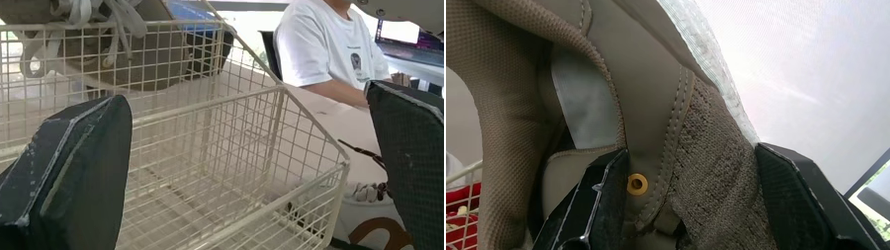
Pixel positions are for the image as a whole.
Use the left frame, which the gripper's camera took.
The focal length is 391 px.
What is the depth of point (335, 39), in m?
0.99
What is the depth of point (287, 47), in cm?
98.7
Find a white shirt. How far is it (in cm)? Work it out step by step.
Location: (327, 43)
Endpoints: (274, 39), (374, 42)
Span in the image = sqrt((374 - 274)**2 + (42 - 39)**2) = 100 px
Physical span ~ 26.9 cm
Distance from the camera = focal length * physical span / span in the image = 391 * 26.9 / 100 = 105.2 cm
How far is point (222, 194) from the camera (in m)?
0.39
